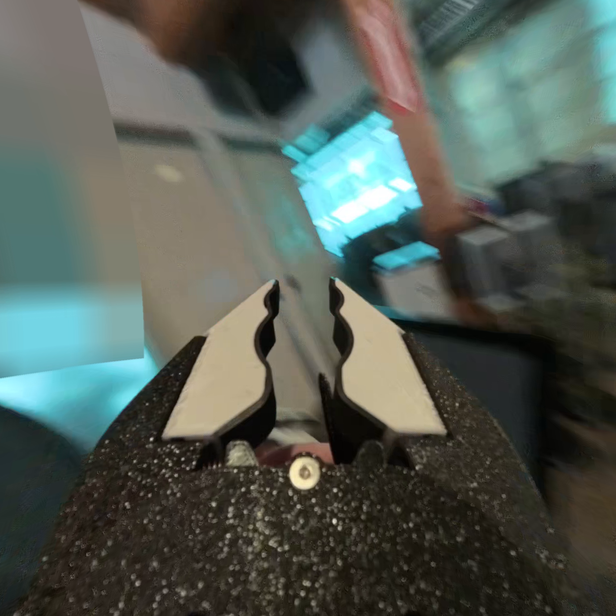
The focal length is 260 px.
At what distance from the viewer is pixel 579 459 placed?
1098 mm

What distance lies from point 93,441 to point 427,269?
8.391ft

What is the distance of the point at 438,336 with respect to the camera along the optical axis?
32.2 cm

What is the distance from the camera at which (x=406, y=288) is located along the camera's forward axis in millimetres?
2559

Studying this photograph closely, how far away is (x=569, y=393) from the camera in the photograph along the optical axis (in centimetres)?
137.0

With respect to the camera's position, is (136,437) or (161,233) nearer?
(136,437)

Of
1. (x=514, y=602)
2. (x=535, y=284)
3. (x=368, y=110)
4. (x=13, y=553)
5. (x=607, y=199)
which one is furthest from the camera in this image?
(x=368, y=110)

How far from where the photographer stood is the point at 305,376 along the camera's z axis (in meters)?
2.246

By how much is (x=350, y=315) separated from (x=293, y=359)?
2.116m

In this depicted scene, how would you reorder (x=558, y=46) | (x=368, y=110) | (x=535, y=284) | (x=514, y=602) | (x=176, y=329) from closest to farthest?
(x=514, y=602)
(x=535, y=284)
(x=176, y=329)
(x=368, y=110)
(x=558, y=46)

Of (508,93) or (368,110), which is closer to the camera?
(368,110)

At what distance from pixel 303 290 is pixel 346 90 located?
1.963m

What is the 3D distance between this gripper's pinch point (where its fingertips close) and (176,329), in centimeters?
150.1

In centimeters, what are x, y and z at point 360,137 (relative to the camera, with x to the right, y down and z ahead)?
(56.9, -185.0, 280.4)

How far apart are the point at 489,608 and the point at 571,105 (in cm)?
561.0

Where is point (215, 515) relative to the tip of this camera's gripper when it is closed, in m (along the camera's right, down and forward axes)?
(-0.016, 0.052, -0.106)

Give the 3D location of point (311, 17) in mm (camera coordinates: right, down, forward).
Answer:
(31, -2655, 2364)

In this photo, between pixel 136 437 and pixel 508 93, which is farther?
pixel 508 93

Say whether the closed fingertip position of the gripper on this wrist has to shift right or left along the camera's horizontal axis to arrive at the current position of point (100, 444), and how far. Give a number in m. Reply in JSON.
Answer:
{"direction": "left", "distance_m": 0.048}

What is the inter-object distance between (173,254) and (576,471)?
7.275ft

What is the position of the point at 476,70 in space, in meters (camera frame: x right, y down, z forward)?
(2.360, -3.321, 3.618)

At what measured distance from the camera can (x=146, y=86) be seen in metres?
1.617

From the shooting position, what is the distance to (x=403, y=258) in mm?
2733

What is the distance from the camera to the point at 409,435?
2.45 inches

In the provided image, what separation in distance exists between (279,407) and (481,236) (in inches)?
64.22

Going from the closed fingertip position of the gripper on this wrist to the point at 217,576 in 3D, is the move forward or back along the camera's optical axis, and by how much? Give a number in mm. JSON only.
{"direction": "back", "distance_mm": 113}

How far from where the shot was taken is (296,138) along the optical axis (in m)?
2.850
